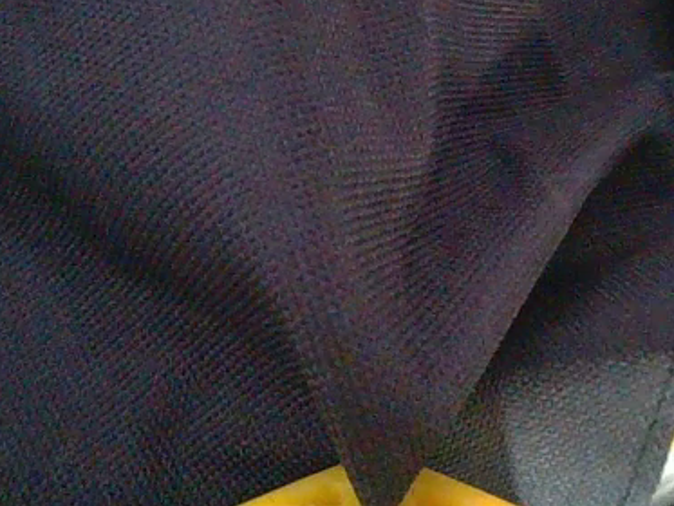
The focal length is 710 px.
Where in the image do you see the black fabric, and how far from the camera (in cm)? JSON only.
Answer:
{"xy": [389, 344], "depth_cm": 8.4}

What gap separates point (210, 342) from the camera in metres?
0.087

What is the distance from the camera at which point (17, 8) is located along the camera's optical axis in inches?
3.51

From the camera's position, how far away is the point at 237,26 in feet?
0.286

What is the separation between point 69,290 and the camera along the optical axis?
0.298 ft

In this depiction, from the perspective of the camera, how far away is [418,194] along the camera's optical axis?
96mm

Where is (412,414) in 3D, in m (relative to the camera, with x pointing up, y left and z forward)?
(-0.019, -0.009, 0.083)

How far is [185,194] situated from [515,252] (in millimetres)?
45

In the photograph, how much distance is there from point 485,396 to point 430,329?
0.74 inches

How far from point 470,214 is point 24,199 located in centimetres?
5.9

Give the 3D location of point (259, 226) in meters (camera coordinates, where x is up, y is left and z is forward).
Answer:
(0.003, 0.009, 0.081)

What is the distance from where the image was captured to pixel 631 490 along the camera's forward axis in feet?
0.316

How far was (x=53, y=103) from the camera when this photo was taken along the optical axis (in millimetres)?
86

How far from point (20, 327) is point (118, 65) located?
0.114ft

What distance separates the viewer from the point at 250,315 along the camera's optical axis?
84 mm
